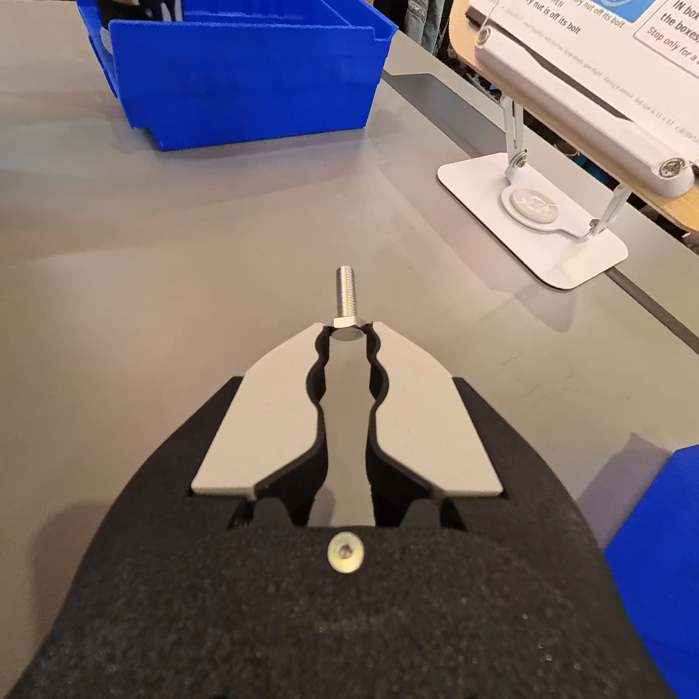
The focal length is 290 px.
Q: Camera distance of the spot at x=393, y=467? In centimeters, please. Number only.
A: 6.7
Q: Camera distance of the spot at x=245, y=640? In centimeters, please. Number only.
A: 4.0
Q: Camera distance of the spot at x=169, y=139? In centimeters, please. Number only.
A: 30.8
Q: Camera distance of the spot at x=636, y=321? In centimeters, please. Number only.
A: 31.5
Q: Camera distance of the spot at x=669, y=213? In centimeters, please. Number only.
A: 20.9
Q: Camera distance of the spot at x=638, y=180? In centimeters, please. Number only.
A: 21.3
